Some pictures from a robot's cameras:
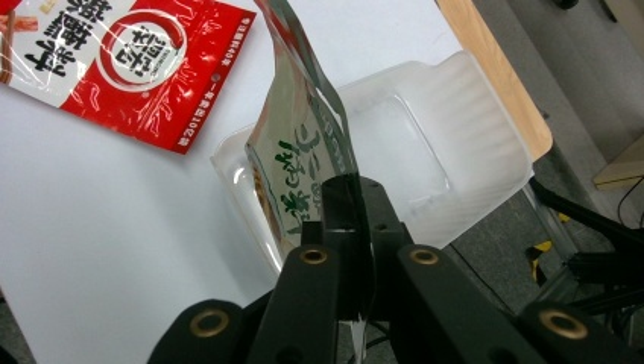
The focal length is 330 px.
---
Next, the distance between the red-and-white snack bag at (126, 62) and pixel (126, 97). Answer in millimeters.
32
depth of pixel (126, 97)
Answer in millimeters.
269
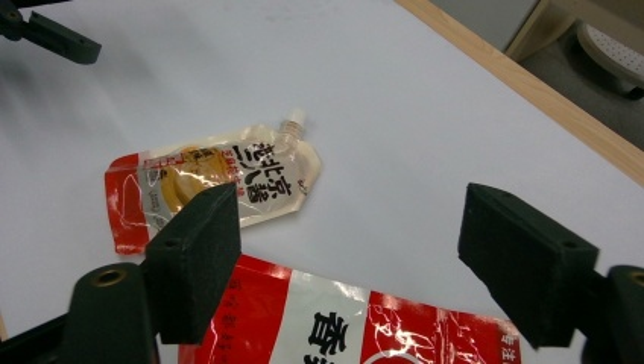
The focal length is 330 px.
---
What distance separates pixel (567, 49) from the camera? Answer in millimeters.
1595
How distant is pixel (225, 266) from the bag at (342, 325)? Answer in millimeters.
154
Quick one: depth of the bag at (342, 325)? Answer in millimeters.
217
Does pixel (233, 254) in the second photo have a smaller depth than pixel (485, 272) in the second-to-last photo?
yes
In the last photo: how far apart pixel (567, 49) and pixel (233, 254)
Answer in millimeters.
2049
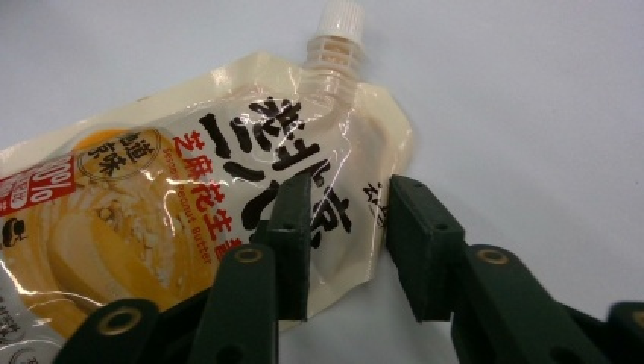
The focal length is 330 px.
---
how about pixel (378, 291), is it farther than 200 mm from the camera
no
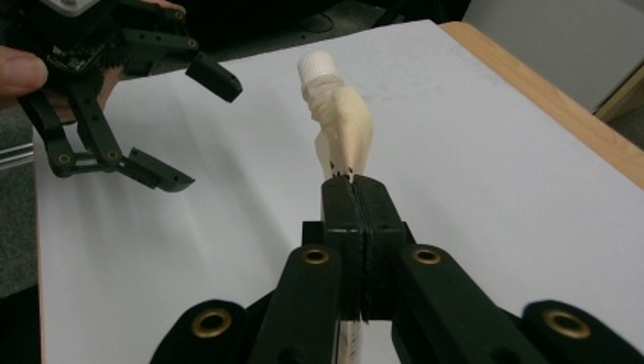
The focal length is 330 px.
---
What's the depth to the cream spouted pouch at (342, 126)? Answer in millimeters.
122
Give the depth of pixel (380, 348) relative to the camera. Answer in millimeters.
218
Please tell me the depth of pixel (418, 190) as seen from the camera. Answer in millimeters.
299
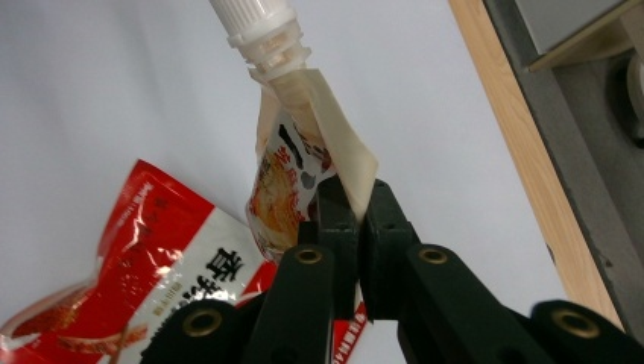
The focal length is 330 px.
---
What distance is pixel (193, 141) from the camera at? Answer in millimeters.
283
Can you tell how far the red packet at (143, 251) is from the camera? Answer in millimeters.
230
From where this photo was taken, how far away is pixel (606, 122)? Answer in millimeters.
1418
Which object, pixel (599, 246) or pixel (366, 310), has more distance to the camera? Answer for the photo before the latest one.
pixel (599, 246)
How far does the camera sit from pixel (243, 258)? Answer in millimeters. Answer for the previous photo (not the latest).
249
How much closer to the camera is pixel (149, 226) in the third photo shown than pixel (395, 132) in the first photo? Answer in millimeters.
253
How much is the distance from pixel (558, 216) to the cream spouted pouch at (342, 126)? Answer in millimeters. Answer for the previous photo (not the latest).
270
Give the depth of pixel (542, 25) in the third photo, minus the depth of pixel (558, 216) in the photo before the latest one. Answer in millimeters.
-147
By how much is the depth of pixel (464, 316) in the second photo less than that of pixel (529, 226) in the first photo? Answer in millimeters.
975
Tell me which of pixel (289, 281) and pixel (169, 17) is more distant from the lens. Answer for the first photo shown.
pixel (169, 17)
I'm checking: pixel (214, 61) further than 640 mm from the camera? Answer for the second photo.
no
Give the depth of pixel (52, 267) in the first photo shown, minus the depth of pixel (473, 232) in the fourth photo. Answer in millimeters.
-45
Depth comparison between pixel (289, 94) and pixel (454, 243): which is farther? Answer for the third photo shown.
pixel (289, 94)
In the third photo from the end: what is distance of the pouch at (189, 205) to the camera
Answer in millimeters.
97
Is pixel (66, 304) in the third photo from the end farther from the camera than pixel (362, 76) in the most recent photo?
no
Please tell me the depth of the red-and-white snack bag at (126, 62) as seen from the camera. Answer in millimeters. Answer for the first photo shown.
276
